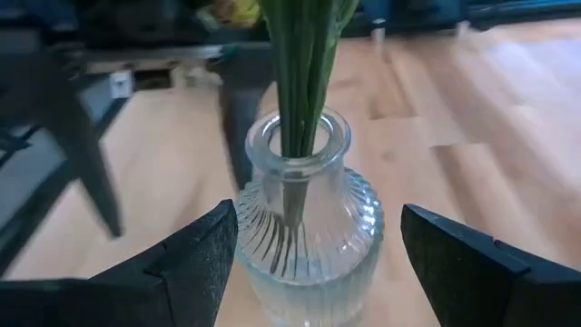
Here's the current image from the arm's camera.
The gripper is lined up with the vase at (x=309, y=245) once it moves 0.2 inches to the left and 0.4 inches down.
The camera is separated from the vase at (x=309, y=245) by 4.2 inches.
